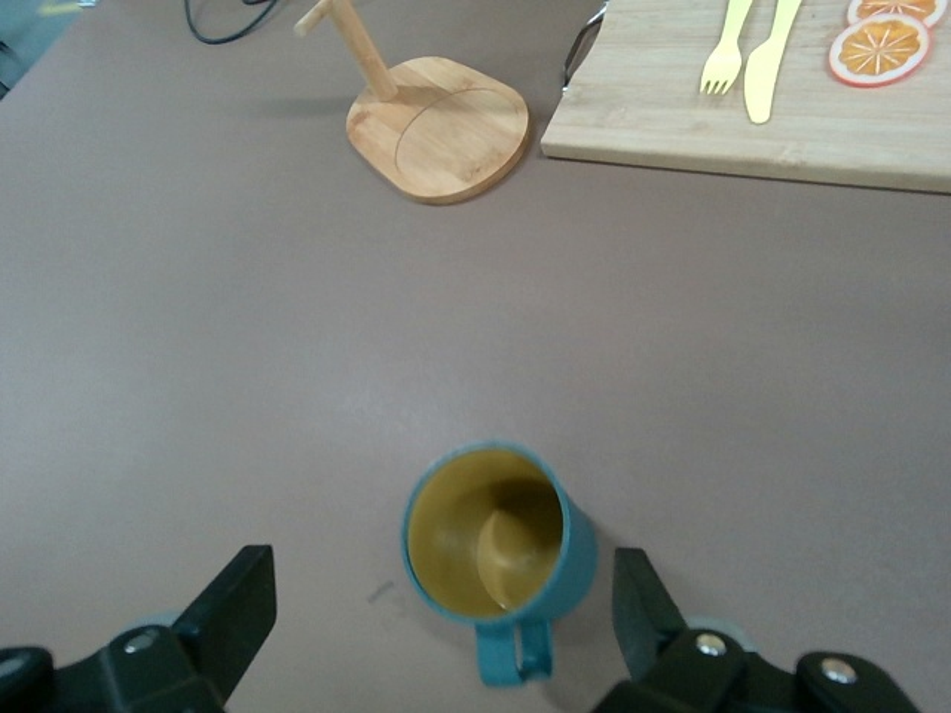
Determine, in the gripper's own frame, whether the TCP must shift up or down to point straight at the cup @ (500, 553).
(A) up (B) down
(B)
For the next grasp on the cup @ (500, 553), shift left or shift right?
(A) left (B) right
(B)
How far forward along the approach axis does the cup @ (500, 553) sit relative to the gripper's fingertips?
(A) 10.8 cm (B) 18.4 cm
(B)
